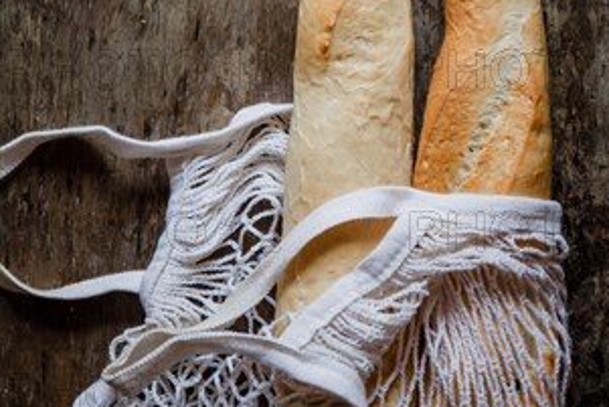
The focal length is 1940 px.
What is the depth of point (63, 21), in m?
1.061
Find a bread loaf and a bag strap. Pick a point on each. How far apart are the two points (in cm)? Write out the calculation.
Bread loaf: at (488, 71), depth: about 99.2 cm
Bag strap: at (351, 284), depth: about 96.6 cm
Offset in the image plane: about 12.5 cm
Depth offset = 99.2 - 96.6 = 2.6 cm
Distance = sqrt(offset in the image plane^2 + depth offset^2) = sqrt(12.5^2 + 2.6^2) = 12.8 cm
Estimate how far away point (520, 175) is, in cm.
98.4
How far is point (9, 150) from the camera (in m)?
1.043
